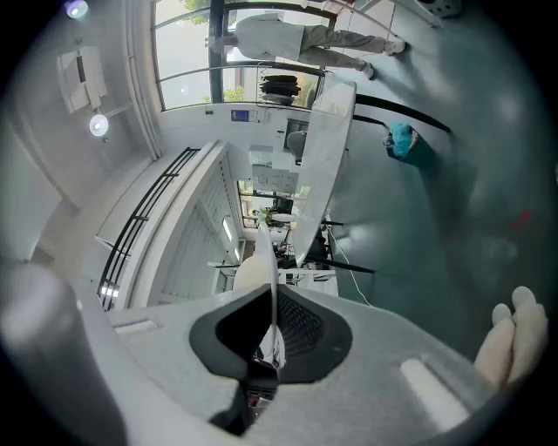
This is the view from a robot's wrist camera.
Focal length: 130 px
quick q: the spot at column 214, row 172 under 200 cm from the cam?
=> nope
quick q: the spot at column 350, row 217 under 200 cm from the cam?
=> yep
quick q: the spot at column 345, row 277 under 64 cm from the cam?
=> nope
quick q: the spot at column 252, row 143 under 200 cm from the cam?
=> nope
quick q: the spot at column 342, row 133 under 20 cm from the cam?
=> nope
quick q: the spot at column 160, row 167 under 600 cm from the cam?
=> yep
